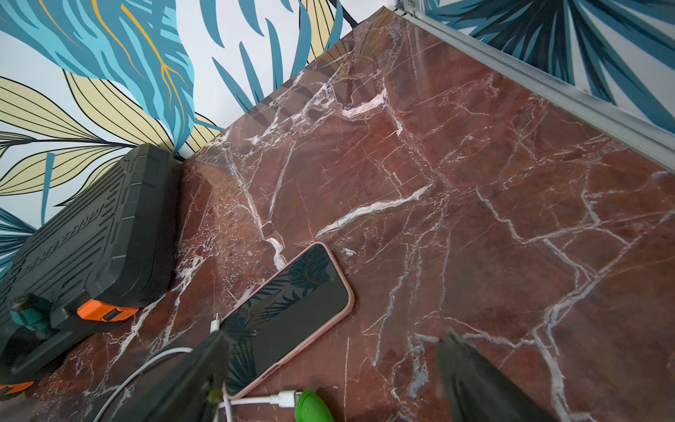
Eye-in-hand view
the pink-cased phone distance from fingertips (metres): 0.115
